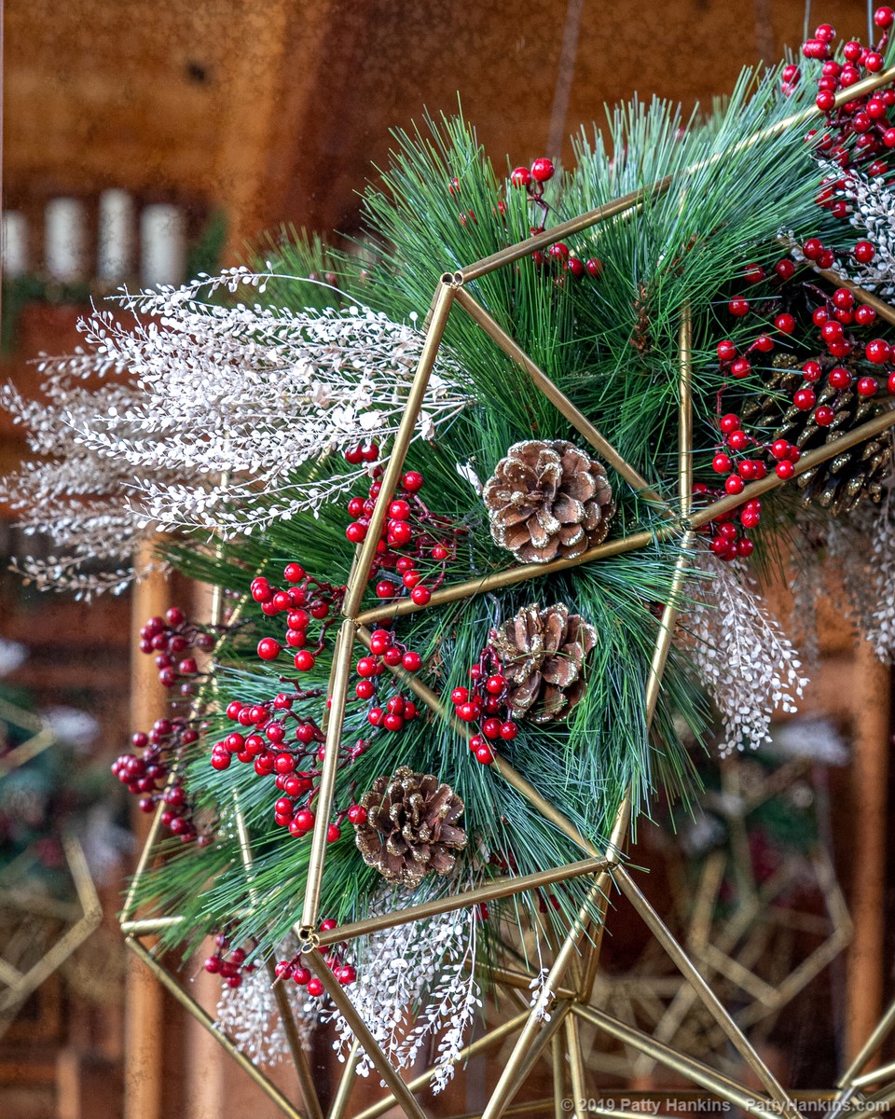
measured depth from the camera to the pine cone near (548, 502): 80.5 centimeters
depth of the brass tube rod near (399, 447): 78.1 centimeters
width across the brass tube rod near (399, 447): 0.8 centimeters
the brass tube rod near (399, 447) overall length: 17.6 centimeters
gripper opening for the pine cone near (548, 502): 6.7 centimeters
